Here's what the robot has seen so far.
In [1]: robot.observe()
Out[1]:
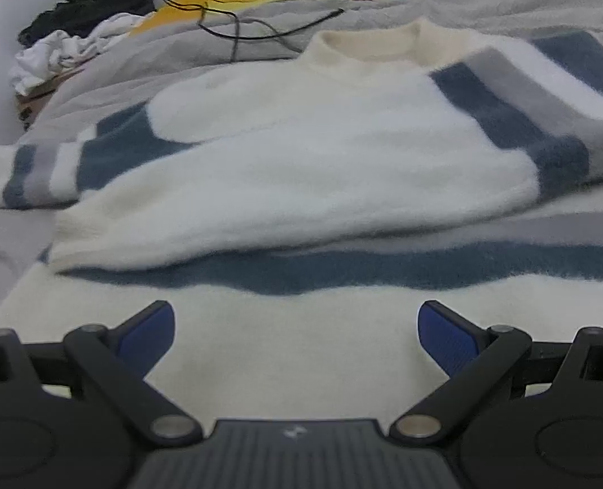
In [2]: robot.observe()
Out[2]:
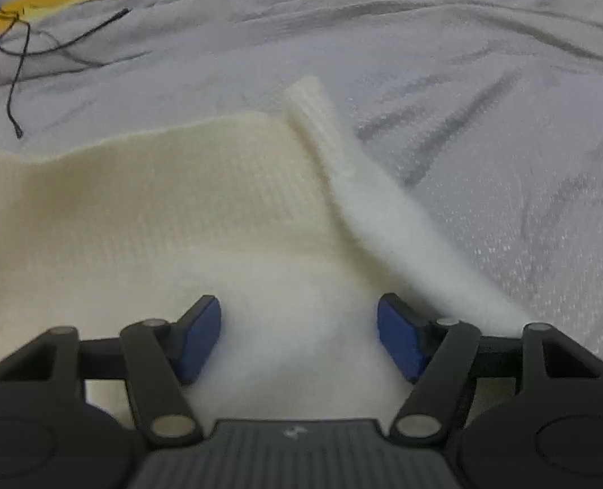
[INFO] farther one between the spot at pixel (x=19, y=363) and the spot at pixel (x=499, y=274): spot at pixel (x=499, y=274)
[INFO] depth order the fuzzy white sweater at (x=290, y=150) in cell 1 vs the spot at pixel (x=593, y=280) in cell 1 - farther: fuzzy white sweater at (x=290, y=150) in cell 1
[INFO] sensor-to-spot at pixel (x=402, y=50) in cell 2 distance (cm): 32.4
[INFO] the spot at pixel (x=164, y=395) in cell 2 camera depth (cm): 6.6
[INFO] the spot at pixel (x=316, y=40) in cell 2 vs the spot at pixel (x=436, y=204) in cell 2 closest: spot at pixel (x=436, y=204) in cell 2
